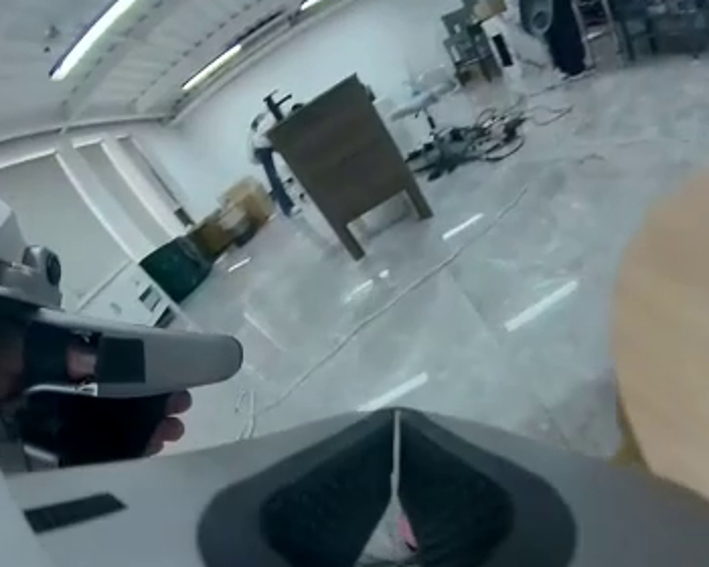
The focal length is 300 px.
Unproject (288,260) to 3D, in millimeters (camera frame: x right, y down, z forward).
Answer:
(-468, -162, 2168)

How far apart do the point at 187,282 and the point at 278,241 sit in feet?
4.055

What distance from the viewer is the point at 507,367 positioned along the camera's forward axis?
654 mm

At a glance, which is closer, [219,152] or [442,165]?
[442,165]

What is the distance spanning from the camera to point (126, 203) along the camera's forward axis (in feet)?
11.627

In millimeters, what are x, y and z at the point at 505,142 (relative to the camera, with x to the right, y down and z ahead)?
(881, -836, 1562)

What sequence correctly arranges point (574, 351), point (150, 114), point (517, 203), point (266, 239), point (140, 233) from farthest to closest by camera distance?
point (150, 114)
point (140, 233)
point (266, 239)
point (517, 203)
point (574, 351)

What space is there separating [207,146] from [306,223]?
4.032 metres

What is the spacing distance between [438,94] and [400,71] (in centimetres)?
375.9

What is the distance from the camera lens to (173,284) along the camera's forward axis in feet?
10.039

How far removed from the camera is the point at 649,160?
776mm

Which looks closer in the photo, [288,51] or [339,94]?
[339,94]

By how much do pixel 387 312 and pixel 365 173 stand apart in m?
0.639

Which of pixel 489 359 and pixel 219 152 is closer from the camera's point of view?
pixel 489 359

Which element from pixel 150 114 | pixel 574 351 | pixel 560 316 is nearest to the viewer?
pixel 574 351

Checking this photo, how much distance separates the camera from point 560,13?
1566mm

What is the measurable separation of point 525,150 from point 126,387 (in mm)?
1764

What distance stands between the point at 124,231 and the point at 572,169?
4398mm

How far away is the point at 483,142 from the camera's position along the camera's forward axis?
165.8 centimetres

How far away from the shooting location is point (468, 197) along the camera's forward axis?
1.355 meters

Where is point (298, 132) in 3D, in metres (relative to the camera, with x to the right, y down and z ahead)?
(-0.244, -0.624, 1.193)

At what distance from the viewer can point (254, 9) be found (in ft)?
12.019

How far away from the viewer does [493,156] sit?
59.74 inches
